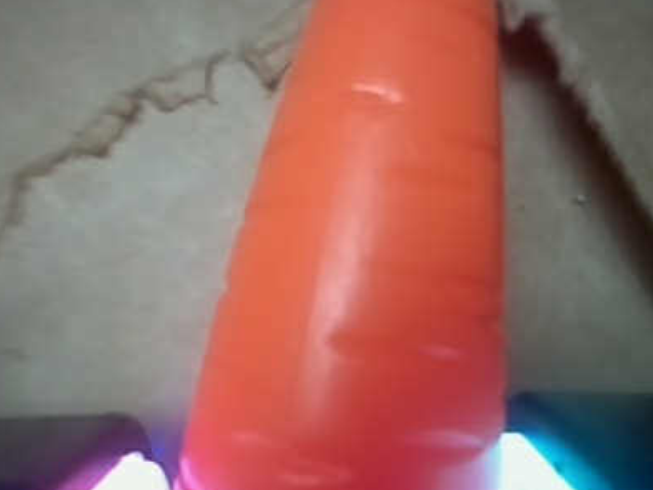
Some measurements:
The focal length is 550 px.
please estimate depth for the point at x=87, y=24
[cm]
7.0 cm

how far away is the point at x=190, y=27 from the camera in this shot
[cm]
7.0 cm

Along the viewing direction, how far away is the point at x=537, y=67? [cm]
6.9 cm

